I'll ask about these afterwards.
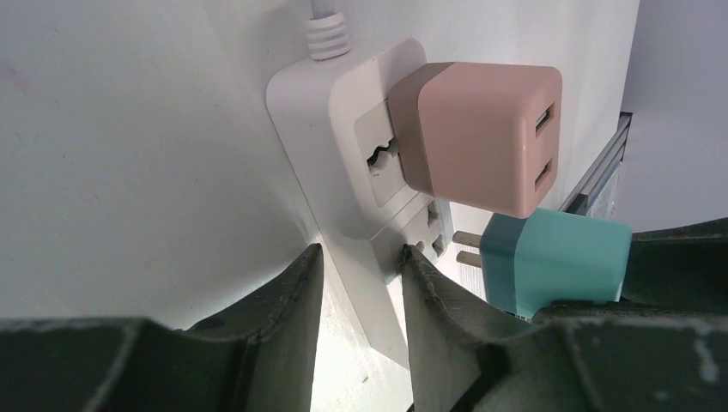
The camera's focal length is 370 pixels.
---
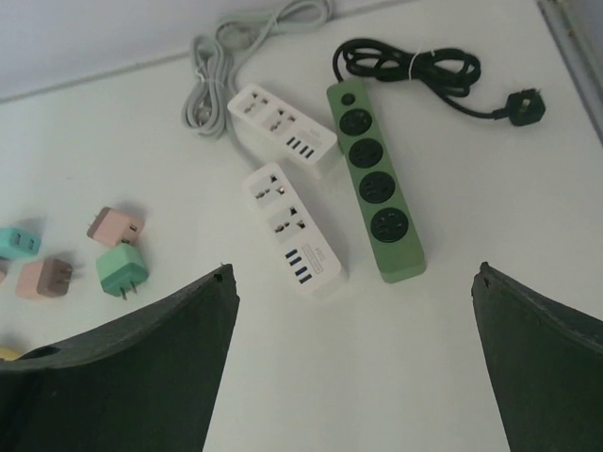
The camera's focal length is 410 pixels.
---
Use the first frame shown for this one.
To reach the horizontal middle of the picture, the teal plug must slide left.
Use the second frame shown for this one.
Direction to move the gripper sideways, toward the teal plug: left.
